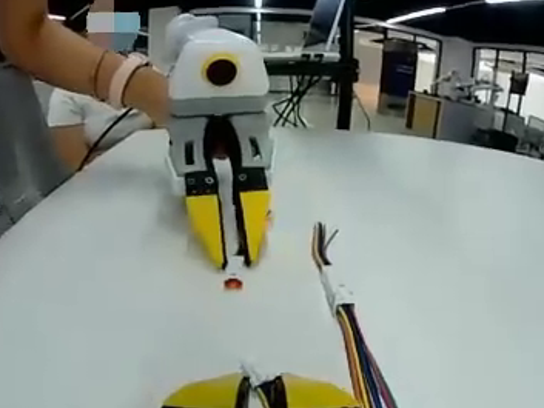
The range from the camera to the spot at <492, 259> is 22.1 centimetres.
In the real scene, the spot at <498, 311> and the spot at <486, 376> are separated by 6.1 centimetres, point to point.
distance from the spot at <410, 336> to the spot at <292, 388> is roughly 8.3 centimetres
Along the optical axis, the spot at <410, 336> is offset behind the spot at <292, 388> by 4.9 centimetres.
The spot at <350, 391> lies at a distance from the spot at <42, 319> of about 16.5 centimetres.
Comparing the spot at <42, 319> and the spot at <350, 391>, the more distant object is the spot at <42, 319>.
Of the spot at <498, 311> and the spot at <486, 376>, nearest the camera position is the spot at <486, 376>.
